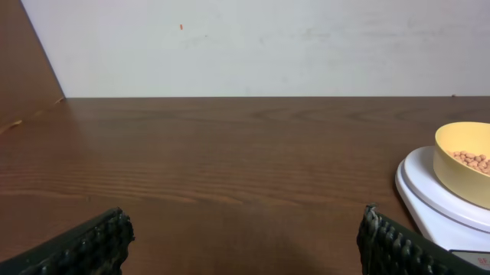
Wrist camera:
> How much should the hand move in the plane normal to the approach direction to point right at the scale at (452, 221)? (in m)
Right: 0.211 meters and down: 0.116 meters.
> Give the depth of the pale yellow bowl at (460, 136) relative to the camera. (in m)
0.303 meters.
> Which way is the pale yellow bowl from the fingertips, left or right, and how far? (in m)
Right: 0.263 meters.
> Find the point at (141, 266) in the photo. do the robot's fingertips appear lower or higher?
Higher.
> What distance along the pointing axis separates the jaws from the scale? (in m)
0.119 meters.
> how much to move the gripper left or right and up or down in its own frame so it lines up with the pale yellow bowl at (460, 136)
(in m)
Right: 0.263 meters and down: 0.060 meters.
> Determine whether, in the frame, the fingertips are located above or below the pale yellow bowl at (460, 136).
Below.
